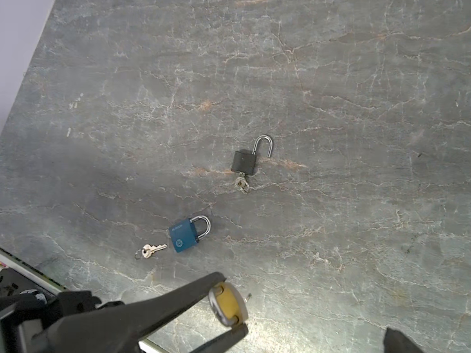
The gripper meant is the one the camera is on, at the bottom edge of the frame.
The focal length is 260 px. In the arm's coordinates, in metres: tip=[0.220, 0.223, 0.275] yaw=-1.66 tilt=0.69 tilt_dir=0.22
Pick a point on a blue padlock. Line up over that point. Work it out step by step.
Blue padlock: pixel (184, 236)
Where the gripper would land: (306, 273)
Gap right in the image ≈ -0.171 m
Gap up in the image ≈ 0.047 m
Image right, in the arm's axes = (cos(yaw), sin(yaw)) = (cos(-1.66), sin(-1.66)) = (-0.089, -0.996)
Image up, in the arm's axes = (-sin(yaw), cos(yaw)) = (0.996, -0.089)
Move = gap right × image right + gap up × image up = -0.171 × (-0.089, -0.996) + 0.047 × (0.996, -0.089) = (0.062, 0.166) m
Target = tip + move = (0.220, 0.223) + (0.062, 0.166) = (0.282, 0.389) m
Length of the move = √(0.062² + 0.166²) = 0.177 m
Lined up already (within 0.02 m)? 0.177 ≥ 0.02, so no
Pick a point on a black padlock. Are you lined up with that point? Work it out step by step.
Black padlock: pixel (243, 161)
Where the gripper would land: (306, 273)
Gap right in the image ≈ -0.083 m
Gap up in the image ≈ 0.147 m
Image right, in the arm's axes = (cos(yaw), sin(yaw)) = (cos(-1.66), sin(-1.66)) = (-0.089, -0.996)
Image up, in the arm's axes = (-sin(yaw), cos(yaw)) = (0.996, -0.089)
Move = gap right × image right + gap up × image up = -0.083 × (-0.089, -0.996) + 0.147 × (0.996, -0.089) = (0.154, 0.070) m
Target = tip + move = (0.220, 0.223) + (0.154, 0.070) = (0.374, 0.293) m
Length of the move = √(0.154² + 0.070²) = 0.169 m
Lined up (within 0.02 m)? 0.169 ≥ 0.02, so no
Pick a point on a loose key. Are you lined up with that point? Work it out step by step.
Loose key: pixel (151, 249)
Where the gripper would land: (306, 273)
Gap right in the image ≈ -0.236 m
Gap up in the image ≈ 0.030 m
Image right, in the arm's axes = (cos(yaw), sin(yaw)) = (cos(-1.66), sin(-1.66)) = (-0.089, -0.996)
Image up, in the arm's axes = (-sin(yaw), cos(yaw)) = (0.996, -0.089)
Move = gap right × image right + gap up × image up = -0.236 × (-0.089, -0.996) + 0.030 × (0.996, -0.089) = (0.051, 0.232) m
Target = tip + move = (0.220, 0.223) + (0.051, 0.232) = (0.271, 0.455) m
Length of the move = √(0.051² + 0.232²) = 0.238 m
Lined up (within 0.02 m)? 0.238 ≥ 0.02, so no
